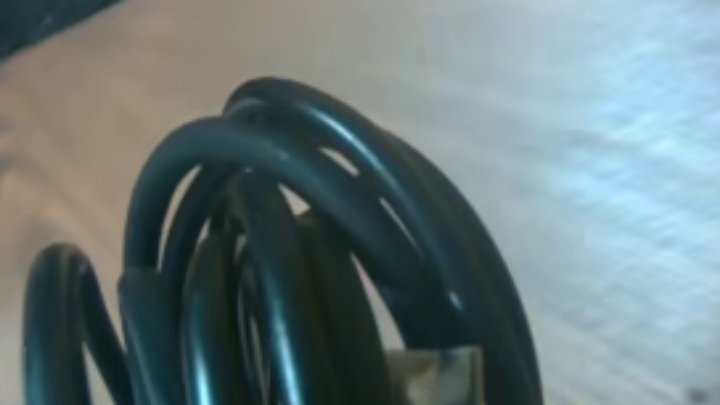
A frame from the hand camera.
<question>Which sits closer to the camera, the spot at pixel (x=51, y=22) or the spot at pixel (x=586, y=382), in this frame?</question>
<answer>The spot at pixel (x=51, y=22)</answer>
<question>Which of these is closer to the viewer: the spot at pixel (x=48, y=120) or the spot at pixel (x=602, y=154)?</question>
<answer>The spot at pixel (x=602, y=154)</answer>
<question>Which is farther away in this picture, the spot at pixel (x=588, y=152) or the spot at pixel (x=647, y=374)?</question>
<answer>The spot at pixel (x=588, y=152)</answer>
<question>What depth does the camera see the spot at pixel (x=300, y=43) at? Answer in meters.</question>
<answer>Roughly 0.426 m</answer>
<question>Determine the distance from the spot at pixel (x=602, y=154) to the spot at pixel (x=647, y=374). Answer in meters.</question>
<answer>Roughly 0.075 m</answer>
